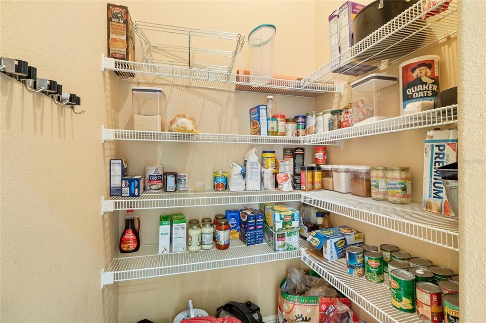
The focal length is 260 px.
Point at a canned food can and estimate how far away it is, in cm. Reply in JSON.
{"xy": [403, 290], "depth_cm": 68.1}
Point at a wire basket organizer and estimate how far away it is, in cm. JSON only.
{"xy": [188, 46], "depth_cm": 99.7}
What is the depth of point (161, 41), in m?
1.058
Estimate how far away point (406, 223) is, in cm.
64.4
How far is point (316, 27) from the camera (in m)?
1.274
